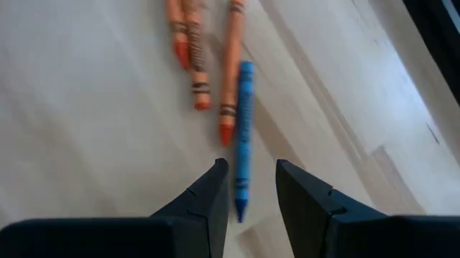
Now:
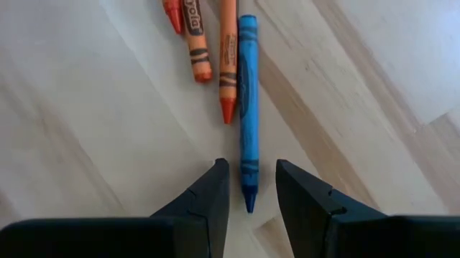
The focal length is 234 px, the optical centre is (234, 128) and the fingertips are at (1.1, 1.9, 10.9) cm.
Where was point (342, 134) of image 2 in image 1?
[309, 158]
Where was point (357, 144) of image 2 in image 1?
[321, 167]
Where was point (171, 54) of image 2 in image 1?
[175, 83]
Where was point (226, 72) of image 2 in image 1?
[228, 103]
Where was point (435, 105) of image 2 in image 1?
[375, 139]
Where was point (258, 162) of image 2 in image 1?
[249, 179]
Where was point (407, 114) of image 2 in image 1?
[356, 144]
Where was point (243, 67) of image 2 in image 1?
[242, 101]
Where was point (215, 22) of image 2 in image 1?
[216, 63]
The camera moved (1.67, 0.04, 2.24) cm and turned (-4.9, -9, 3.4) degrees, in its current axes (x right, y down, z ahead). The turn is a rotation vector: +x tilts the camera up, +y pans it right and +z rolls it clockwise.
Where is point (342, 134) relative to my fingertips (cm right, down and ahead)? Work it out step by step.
In image 1: (309, 158)
Lens distortion: small
Without the rotation = (309, 158) rotated by (4.9, 9, -3.4) degrees = (353, 133)
Parallax in x = 353 - 342 = 11 px
Pixels from centre = 353 - 234 = 119 px
Depth = (focal length × move right - pixels from centre × move ahead) / parallax = (234 × 1.67 - 119 × 2.24) / 11 = (390.78 - 266.56) / 11 = 124.22 / 11 = 11.3 cm
Right of the camera = (x - centre x) × depth / focal length = (342 - 234) × 11.3 / 234 = 5.2 cm
Down from the camera = (y - centre y) × depth / focal length = (134 - 128) × 11.3 / 234 = 0.3 cm
Offset = (right, down, depth) - fingertips = (5.2, 0.3, 11.3) - (1.1, 1.9, 10.9) = (4.1, -1.6, 0.4) cm
Between the fingers? maybe
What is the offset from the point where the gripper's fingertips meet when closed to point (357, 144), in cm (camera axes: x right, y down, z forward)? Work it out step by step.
In image 1: (321, 167)
Lens distortion: small
Without the rotation = (321, 167) rotated by (4.9, 9, -3.4) degrees = (366, 142)
Parallax in x = 366 - 357 = 9 px, too small to triangulate
Depth by eye ≈ 11.5 cm
Right of the camera = (x - centre x) × depth / focal length = (357 - 234) × 11.5 / 234 = 6.0 cm
Down from the camera = (y - centre y) × depth / focal length = (144 - 128) × 11.5 / 234 = 0.8 cm
Offset = (right, down, depth) - fingertips = (6.0, 0.8, 11.5) - (1.1, 1.9, 10.9) = (4.9, -1.1, 0.6) cm
Between the fingers? no
